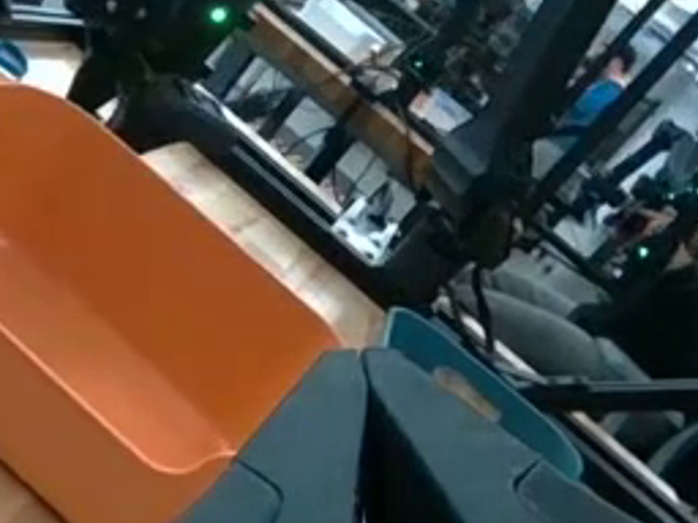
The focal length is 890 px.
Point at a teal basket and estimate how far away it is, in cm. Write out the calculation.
Pixel: (429, 339)
Edge pixels: (387, 317), (579, 455)
Span in the image = √((579 - 387)² + (455 - 317)²) = 236 px
Actual span ≈ 13.8 cm
Distance from the camera = focal length × actual span / span in the image = 890 × 13.8 / 236 = 52.0 cm
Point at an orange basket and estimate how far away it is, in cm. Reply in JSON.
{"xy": [77, 314], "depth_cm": 43.3}
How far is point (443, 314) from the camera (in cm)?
81.7
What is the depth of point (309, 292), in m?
0.698
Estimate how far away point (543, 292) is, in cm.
240.9
